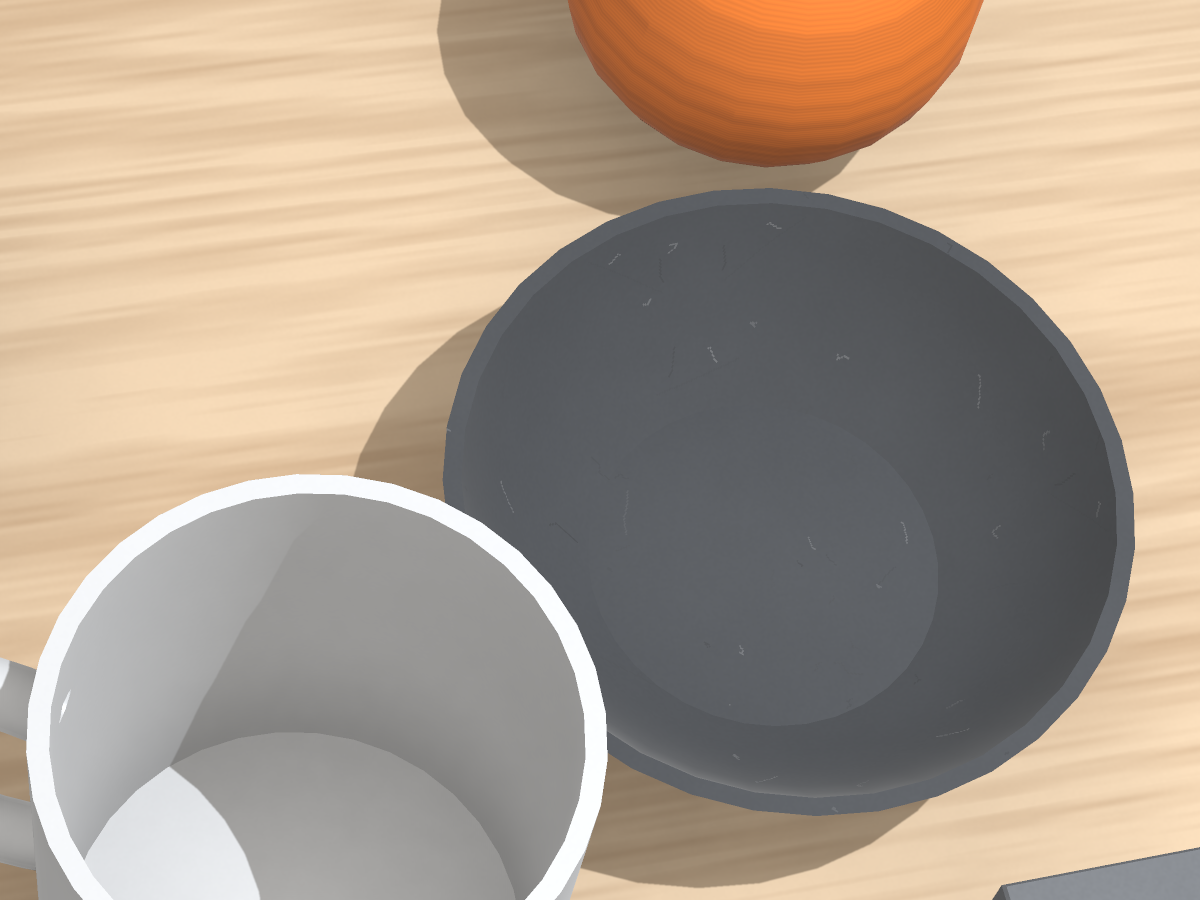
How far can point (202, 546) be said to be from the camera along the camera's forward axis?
1.542 ft

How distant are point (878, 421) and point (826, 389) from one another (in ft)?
0.035

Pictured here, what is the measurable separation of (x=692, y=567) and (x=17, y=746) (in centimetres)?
11.6

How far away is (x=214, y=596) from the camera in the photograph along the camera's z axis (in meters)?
0.487

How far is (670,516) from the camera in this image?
0.567m

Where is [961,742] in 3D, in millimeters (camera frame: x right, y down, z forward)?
(58, 47, 535)

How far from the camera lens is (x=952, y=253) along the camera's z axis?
565 millimetres

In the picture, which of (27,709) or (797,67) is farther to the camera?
(797,67)

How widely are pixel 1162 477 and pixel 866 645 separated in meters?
0.066

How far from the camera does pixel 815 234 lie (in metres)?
0.569

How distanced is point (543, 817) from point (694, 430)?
3.97 inches

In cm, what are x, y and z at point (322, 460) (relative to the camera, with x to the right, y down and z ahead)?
(-4.7, 0.2, 56.9)

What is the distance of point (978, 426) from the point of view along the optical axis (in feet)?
1.873

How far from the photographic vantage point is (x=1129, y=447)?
0.589 metres

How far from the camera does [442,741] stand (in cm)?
52.6

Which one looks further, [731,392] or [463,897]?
[731,392]

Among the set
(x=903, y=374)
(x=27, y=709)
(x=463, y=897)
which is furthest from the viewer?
(x=903, y=374)
